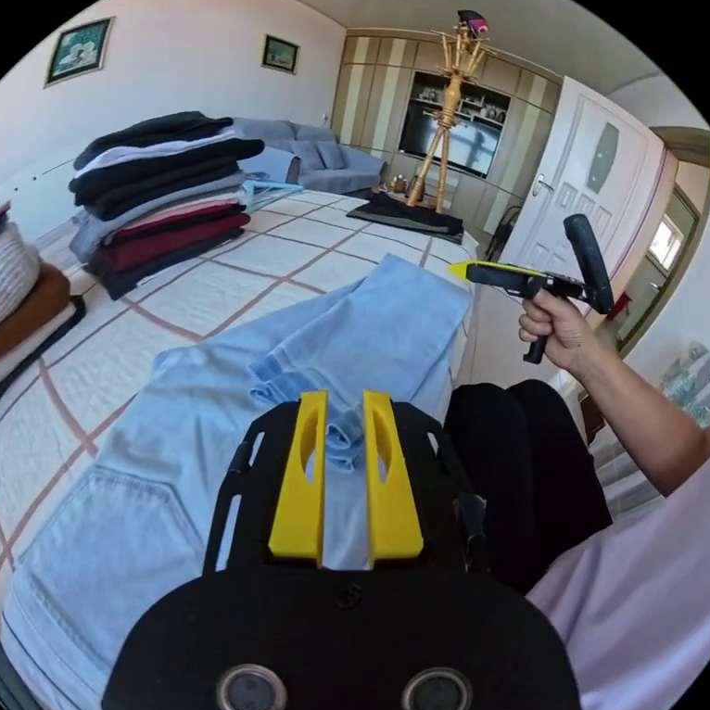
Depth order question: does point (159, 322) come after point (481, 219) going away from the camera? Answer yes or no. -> No.
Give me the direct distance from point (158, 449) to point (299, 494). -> Roughly 24.4 cm.
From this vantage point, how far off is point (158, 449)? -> Roughly 21.3 cm.
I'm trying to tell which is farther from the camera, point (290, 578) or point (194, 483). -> Point (194, 483).
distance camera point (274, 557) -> Roughly 5.3 cm.
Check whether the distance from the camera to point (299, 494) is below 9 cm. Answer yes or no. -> Yes.
